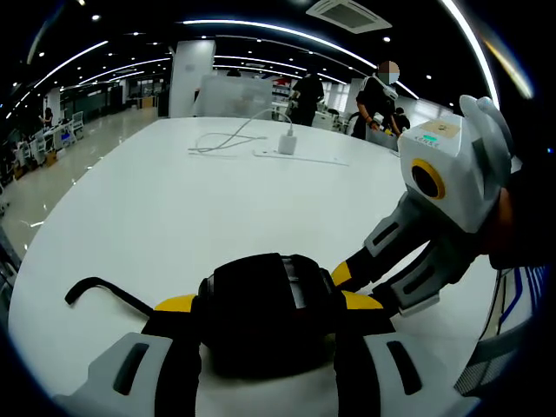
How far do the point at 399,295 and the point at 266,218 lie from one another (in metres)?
0.192

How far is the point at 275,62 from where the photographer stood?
4598mm

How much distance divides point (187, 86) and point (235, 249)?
4695 millimetres

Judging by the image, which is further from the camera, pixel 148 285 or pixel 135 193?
pixel 135 193

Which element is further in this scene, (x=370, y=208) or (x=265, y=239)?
(x=370, y=208)

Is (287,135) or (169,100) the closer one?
(287,135)

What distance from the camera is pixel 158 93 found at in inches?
135.01

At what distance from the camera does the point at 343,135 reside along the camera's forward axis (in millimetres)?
1117

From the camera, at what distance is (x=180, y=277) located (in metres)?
0.155

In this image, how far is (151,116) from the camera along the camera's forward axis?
3.512 m

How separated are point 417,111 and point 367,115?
16.761 ft

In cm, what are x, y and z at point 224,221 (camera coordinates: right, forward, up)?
(-6.4, 23.4, -1.4)

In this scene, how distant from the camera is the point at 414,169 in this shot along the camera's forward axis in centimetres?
8.9

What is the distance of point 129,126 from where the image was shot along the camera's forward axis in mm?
2943

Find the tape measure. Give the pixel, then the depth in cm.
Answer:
[261,278], 8.8 cm

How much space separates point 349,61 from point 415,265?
19.423 ft

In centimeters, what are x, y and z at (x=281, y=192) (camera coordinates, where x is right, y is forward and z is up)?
(1.2, 32.0, 3.3)

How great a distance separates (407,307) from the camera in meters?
0.086
